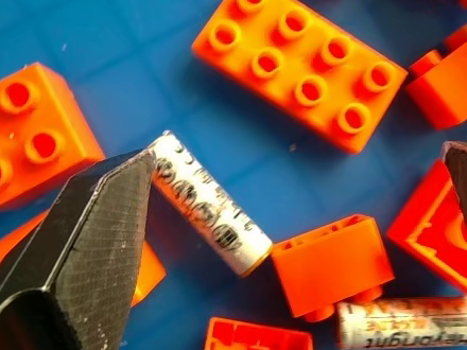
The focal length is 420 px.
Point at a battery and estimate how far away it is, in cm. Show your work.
Position in the image: (416, 322)
Edges: (417, 299), (419, 347)
Size in pixels = √((419 − 417)² + (347 − 299)²) = 48 px
True size ≈ 1.3 cm
Distance from the camera = focal length × true size / size in pixels = 420 × 1.3 / 48 = 11.4 cm
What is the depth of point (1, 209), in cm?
11.5
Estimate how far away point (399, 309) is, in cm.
12.2
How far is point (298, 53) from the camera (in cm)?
12.5
